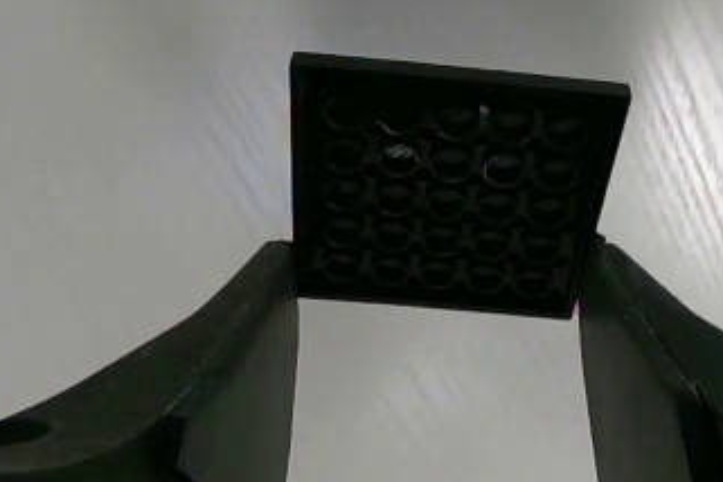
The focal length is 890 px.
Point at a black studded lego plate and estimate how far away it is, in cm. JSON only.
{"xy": [451, 185], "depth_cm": 13.4}
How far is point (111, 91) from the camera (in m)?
0.238
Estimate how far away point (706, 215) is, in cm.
23.0
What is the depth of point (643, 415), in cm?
9.9
